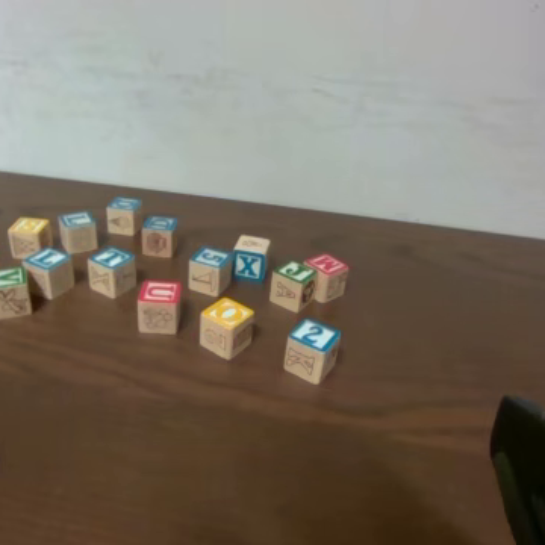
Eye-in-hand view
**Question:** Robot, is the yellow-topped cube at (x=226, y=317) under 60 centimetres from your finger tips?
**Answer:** yep

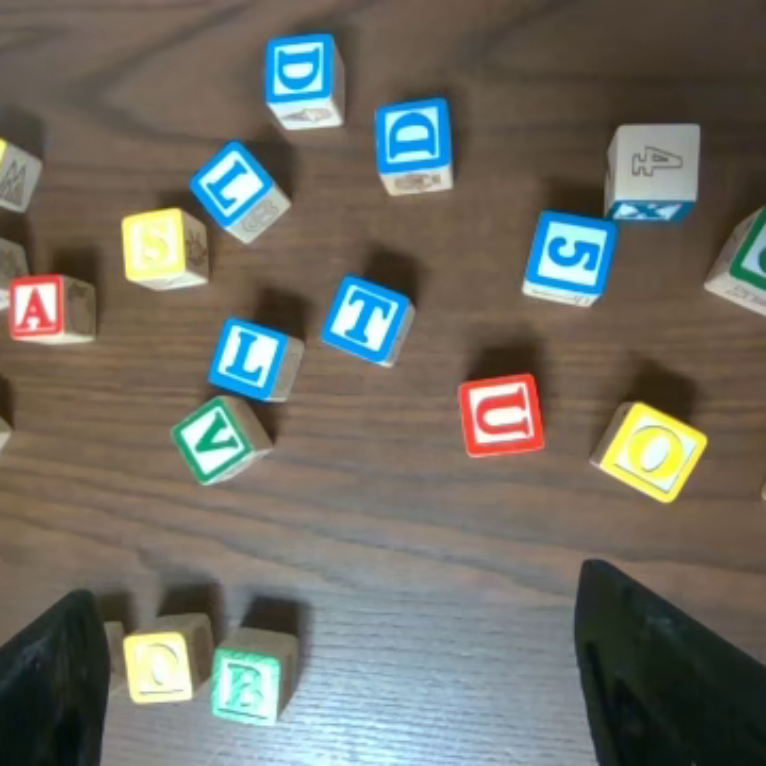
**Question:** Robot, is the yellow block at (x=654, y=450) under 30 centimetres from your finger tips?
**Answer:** yep

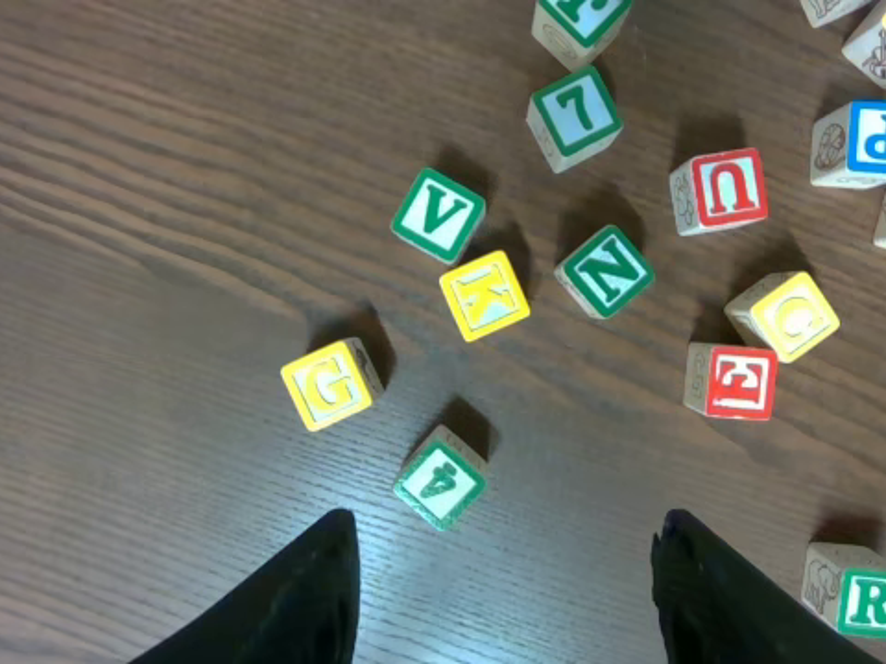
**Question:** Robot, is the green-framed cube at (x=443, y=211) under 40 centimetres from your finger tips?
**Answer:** yep

